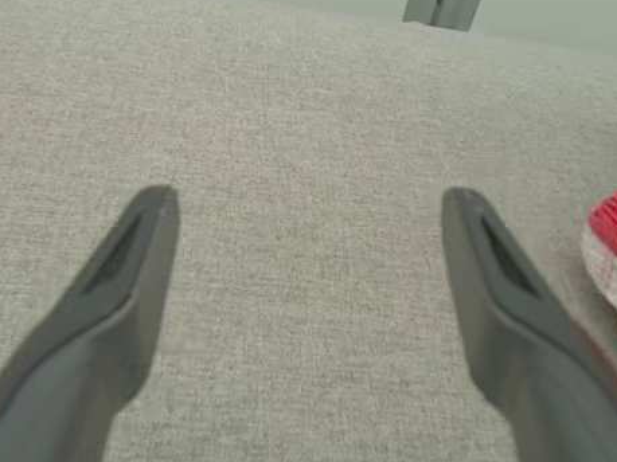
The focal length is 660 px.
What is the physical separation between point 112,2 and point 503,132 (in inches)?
8.41

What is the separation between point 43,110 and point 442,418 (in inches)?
7.21

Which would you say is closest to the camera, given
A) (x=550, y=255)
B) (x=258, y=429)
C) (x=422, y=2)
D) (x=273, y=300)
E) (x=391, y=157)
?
(x=258, y=429)

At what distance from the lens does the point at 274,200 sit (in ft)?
0.773

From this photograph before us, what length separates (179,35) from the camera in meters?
0.319

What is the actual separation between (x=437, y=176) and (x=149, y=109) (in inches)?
4.71

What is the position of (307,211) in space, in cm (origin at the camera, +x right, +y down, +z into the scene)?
(0.0, -0.7, 23.4)

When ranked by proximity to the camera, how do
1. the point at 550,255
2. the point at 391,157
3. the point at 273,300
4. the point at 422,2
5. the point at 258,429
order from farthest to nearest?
the point at 422,2 → the point at 391,157 → the point at 550,255 → the point at 273,300 → the point at 258,429

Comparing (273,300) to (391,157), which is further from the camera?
(391,157)

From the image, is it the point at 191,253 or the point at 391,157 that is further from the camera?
the point at 391,157

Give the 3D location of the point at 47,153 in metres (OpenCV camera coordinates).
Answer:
(-0.094, -0.028, 0.233)

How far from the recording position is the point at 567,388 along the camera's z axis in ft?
0.242

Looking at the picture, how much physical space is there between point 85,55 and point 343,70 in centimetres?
12.2

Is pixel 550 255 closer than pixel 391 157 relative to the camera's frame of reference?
Yes

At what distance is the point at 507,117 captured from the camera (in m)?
0.311

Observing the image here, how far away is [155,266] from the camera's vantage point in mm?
90

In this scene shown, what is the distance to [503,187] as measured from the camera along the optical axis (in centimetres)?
26.6

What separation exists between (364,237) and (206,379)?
7.8cm

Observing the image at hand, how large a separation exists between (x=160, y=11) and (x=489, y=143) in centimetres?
18.6

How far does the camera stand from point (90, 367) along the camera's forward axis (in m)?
0.075

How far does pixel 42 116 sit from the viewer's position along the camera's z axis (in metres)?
0.248

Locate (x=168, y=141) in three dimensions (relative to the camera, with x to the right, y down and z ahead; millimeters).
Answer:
(-53, -35, 249)

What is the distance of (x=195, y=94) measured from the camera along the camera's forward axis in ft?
0.907
